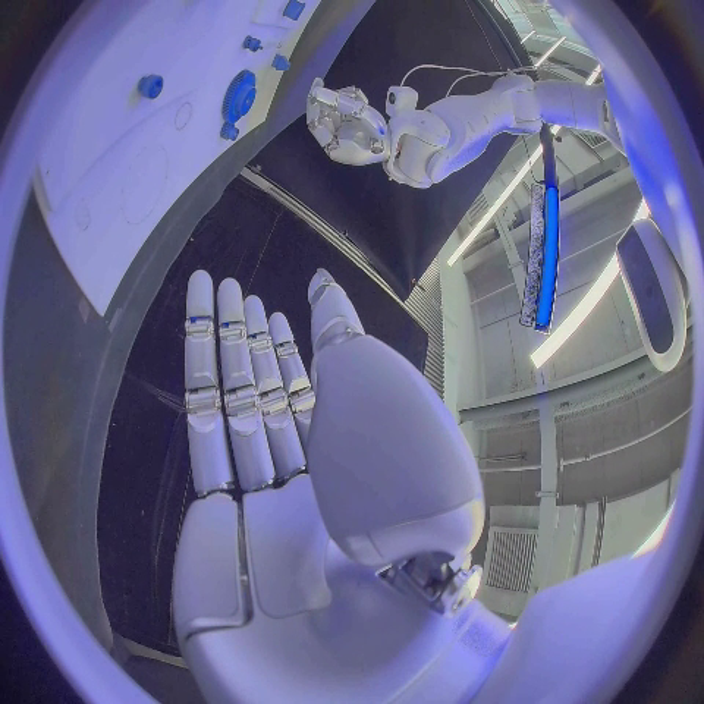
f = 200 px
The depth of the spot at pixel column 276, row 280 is 0.84 m.
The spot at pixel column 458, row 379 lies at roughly 2.20 m from the camera.
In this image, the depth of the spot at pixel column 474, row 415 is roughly 2.17 m.
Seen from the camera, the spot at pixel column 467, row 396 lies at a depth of 2.26 m.
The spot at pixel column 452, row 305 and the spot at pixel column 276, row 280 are 2.39 m apart.
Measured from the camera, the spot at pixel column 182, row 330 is 0.59 m away.
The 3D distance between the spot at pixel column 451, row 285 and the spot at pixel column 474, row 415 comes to 1.48 m.
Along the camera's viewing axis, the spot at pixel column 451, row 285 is 2.54 m out.
